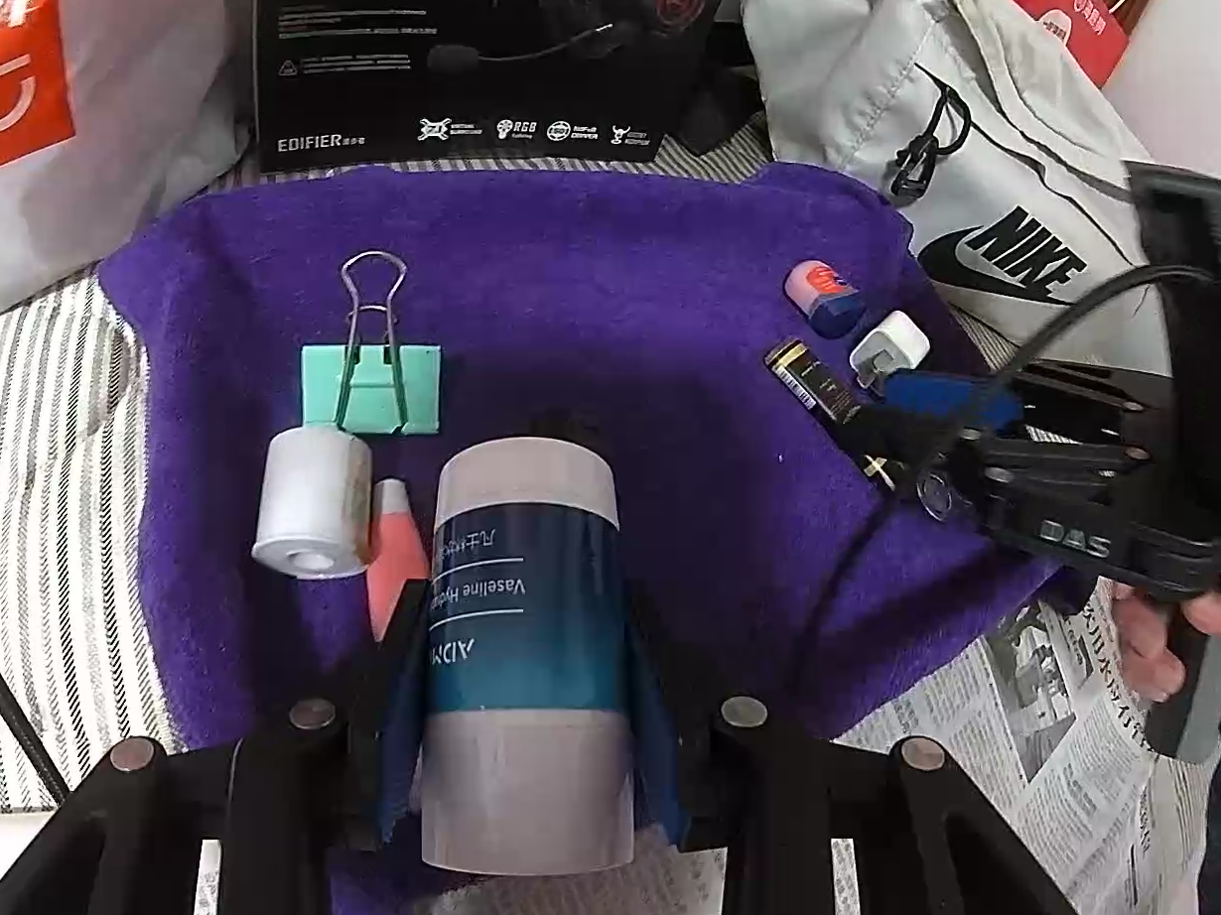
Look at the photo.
open gripper how much for the blue-and-white Vaseline tube? Answer in mm.
=> about 32 millimetres
How far would I have to move to get from the blue-and-white Vaseline tube seen at (526, 780) to the white roll seen at (312, 534) in a straight line? Answer in mm.
=> about 77 millimetres
Between the purple towel and the blue-and-white Vaseline tube, what's closest to the camera?
=> the blue-and-white Vaseline tube
